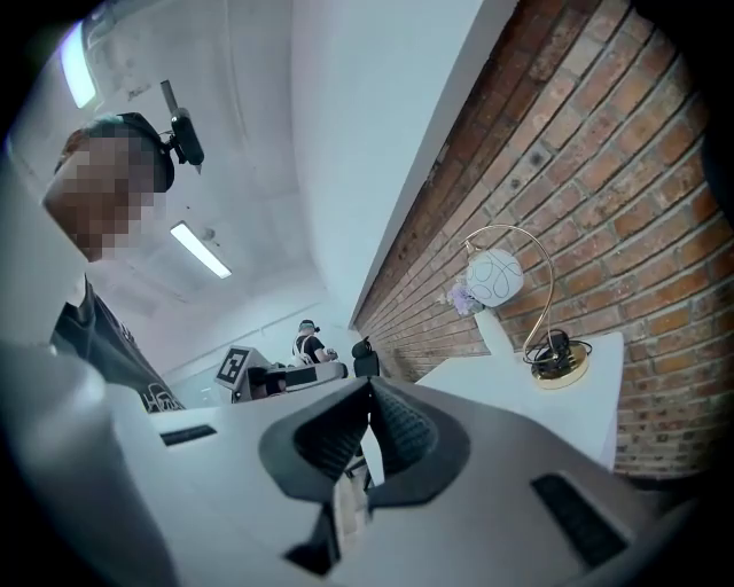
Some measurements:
Tell me: the point at (340, 333) or the point at (385, 186), which is nearer the camera? The point at (385, 186)
depth from camera for the point at (411, 343)
Report lengths in m. No need to be exact. 1.3m
Please determine how far apart the point at (340, 333) and the point at (385, 186) are. Report lengths in m. No need to be exact. 2.9m
is the point at (328, 304) nearer to camera compared to the point at (231, 229)
Write 1 for yes and 0 for no. 0
